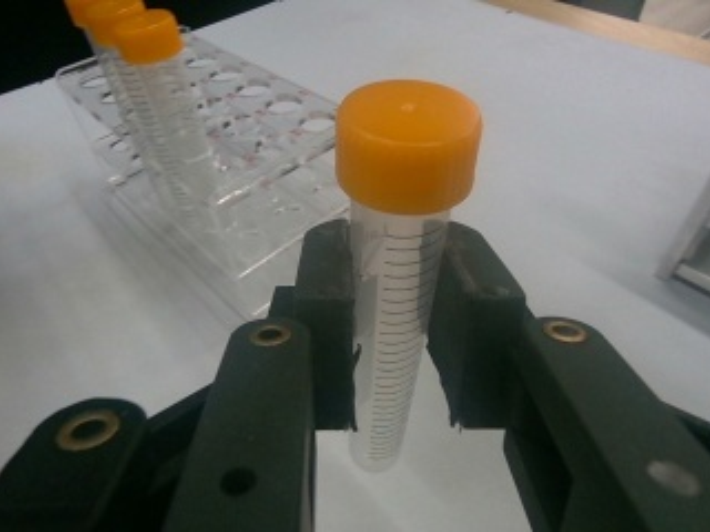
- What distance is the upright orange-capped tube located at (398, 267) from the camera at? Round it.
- It's 3 in away.
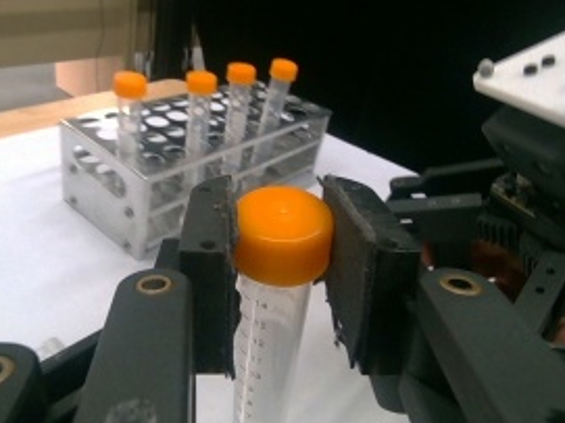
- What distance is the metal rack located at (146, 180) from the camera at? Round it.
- It's 12 in away.
